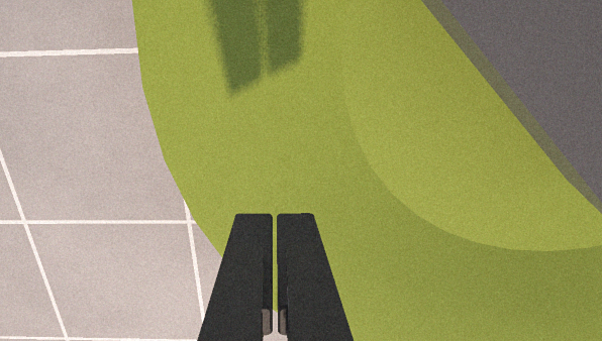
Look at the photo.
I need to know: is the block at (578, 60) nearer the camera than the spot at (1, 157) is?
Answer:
Yes.
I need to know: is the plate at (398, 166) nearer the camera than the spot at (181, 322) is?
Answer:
Yes.
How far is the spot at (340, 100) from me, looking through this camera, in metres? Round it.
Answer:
Depth: 0.13 metres.
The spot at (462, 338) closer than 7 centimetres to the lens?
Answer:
No.
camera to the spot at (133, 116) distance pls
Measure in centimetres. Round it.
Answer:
Roughly 14 centimetres from the viewpoint.
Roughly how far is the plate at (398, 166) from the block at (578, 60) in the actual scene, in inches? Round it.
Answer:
approx 2 inches
